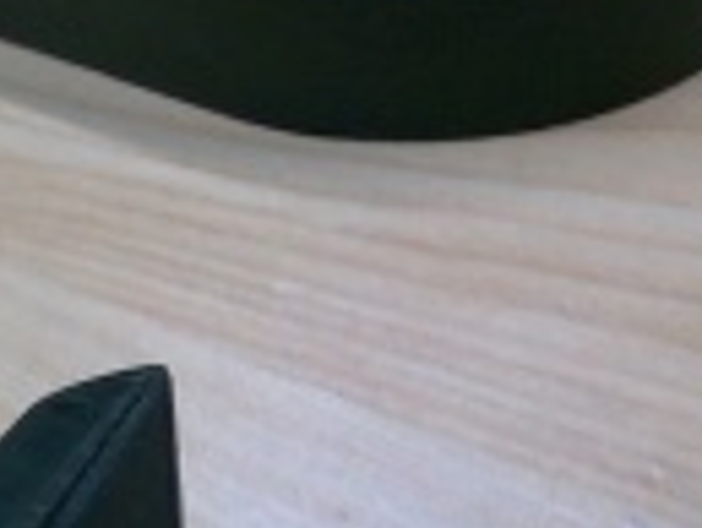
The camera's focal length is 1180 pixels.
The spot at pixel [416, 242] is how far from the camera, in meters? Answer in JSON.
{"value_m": 0.189}
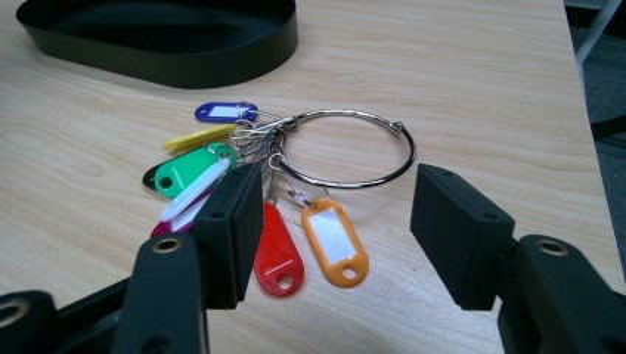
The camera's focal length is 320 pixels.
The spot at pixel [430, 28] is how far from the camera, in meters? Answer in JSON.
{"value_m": 0.312}
